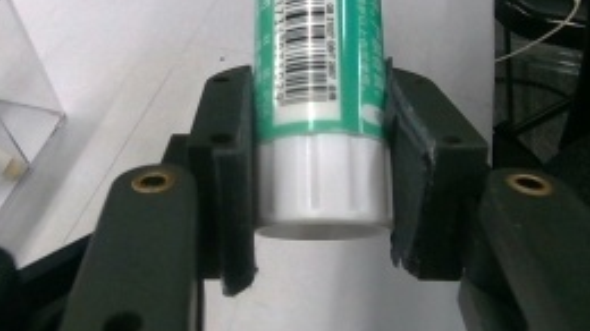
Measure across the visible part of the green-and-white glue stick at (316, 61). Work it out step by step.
Real span: about 2.5 cm
Opposite edges: (256, 63), (381, 59)
Apparent span = sqrt((381 - 256)^2 + (63 - 59)^2) = 125 px
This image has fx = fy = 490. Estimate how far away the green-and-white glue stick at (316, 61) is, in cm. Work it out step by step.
Depth = focal length * real span / apparent span = 490 * 2.5 / 125 = 9.8 cm
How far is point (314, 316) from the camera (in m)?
0.216
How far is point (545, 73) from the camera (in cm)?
108.9
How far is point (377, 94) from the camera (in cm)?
9.6
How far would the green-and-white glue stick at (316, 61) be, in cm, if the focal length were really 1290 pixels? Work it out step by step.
Depth = focal length * real span / apparent span = 1290 * 2.5 / 125 = 25.8 cm
